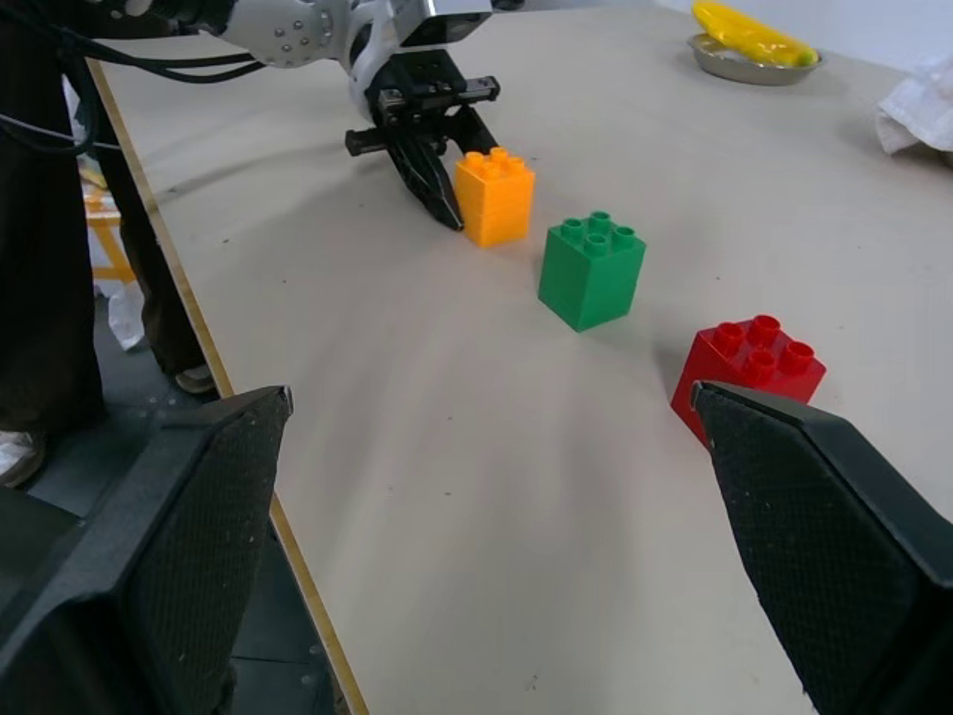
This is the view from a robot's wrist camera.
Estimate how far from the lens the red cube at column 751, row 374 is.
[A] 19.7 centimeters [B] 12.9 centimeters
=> A
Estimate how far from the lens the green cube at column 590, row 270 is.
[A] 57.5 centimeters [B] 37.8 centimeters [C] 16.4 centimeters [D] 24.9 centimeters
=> D
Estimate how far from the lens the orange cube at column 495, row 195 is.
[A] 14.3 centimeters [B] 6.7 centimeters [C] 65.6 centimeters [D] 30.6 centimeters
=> D
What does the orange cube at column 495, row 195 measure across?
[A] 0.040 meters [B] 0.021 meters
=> A
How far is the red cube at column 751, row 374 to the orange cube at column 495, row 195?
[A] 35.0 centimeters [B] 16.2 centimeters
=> B
